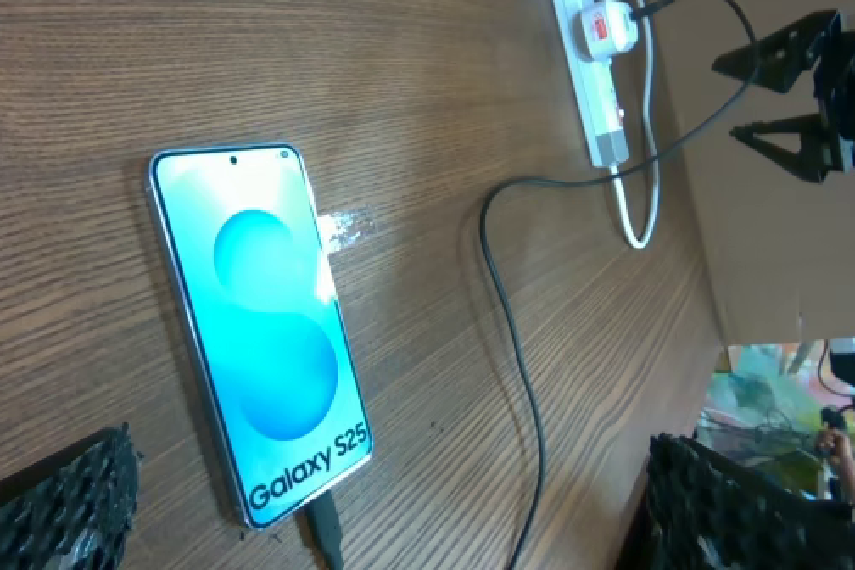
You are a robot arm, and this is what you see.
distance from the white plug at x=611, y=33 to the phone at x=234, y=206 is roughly 41.8 cm
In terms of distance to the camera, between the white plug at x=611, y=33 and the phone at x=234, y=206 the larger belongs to the white plug.
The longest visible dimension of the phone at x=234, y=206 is 14.6 cm.
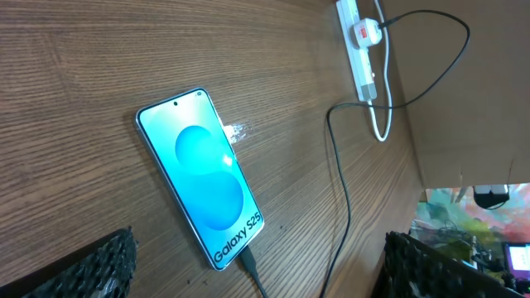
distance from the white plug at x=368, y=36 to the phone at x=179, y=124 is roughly 42.6 cm
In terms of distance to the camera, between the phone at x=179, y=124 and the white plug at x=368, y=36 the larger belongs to the white plug.
